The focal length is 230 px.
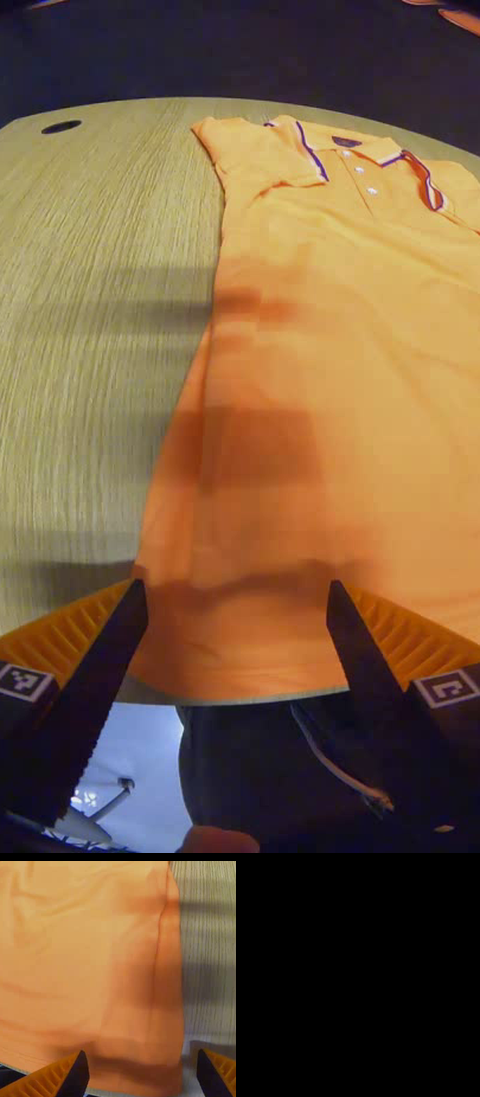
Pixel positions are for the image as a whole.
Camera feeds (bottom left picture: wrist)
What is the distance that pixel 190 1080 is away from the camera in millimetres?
145

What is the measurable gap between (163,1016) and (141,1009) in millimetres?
17

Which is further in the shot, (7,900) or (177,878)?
(7,900)

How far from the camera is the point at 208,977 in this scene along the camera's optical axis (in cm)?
16.2

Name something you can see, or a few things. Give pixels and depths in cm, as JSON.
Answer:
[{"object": "shirt", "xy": [66, 933], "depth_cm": 19.5}]

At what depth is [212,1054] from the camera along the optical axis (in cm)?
12.9

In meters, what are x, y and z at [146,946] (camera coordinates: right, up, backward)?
(0.023, 0.030, -0.176)

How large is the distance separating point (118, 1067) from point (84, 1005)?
61mm

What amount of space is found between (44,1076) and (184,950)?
0.15m

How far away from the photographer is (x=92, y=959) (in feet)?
0.60

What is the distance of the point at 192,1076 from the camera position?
0.15 metres

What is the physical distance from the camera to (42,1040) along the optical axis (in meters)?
0.17

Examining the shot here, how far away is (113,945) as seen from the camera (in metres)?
0.18

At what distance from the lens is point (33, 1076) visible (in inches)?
4.44

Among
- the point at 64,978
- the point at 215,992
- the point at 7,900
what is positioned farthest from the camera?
the point at 7,900

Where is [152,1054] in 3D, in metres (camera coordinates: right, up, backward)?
(0.024, -0.064, -0.152)

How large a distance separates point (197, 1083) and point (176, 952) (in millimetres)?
119

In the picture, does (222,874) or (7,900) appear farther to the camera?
(7,900)
